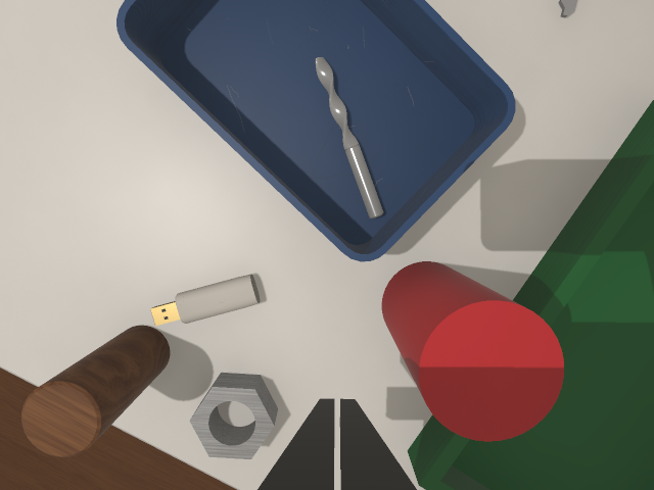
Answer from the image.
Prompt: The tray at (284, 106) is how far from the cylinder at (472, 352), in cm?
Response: about 13.0 cm

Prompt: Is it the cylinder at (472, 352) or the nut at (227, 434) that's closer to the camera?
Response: the cylinder

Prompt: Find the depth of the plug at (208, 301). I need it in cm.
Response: about 20.1 cm

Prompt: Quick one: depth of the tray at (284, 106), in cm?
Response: about 20.0 cm

